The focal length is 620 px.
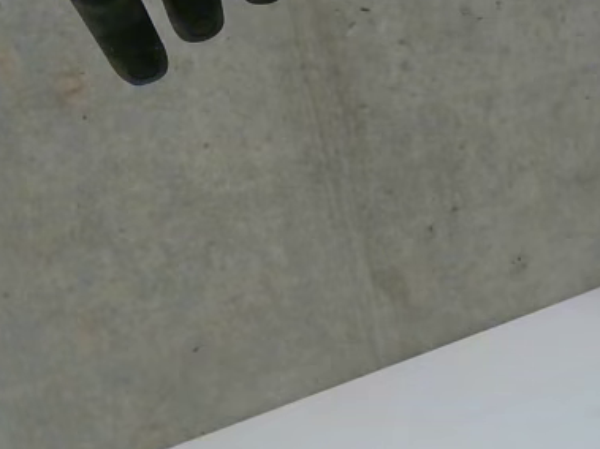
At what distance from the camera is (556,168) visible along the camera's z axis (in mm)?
794

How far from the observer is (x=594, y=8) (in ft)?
2.541

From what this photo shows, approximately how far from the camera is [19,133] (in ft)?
2.158

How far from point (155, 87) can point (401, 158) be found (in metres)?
0.289

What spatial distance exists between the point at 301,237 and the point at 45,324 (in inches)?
11.23

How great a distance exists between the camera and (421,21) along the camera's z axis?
0.728 meters

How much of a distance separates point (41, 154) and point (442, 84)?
1.480 ft

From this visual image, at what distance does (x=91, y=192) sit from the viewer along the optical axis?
680mm

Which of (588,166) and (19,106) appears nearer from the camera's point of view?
(19,106)

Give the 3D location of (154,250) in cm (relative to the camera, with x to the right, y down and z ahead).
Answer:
(-15.5, 2.8, 70.1)

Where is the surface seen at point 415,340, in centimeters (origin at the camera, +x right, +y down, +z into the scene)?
(14.8, 14.8, 78.3)

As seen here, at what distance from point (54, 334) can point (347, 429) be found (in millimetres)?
324

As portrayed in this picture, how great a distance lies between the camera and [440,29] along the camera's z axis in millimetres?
734

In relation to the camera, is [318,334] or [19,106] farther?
[318,334]

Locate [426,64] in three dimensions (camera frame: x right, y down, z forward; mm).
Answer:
(154, -195, 737)

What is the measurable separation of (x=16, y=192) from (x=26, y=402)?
223 millimetres

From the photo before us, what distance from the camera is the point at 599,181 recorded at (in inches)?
31.94

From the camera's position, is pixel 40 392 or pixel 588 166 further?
pixel 588 166

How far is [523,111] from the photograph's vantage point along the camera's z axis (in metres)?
0.772

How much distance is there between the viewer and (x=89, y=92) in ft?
2.183

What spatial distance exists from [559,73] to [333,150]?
1.063ft
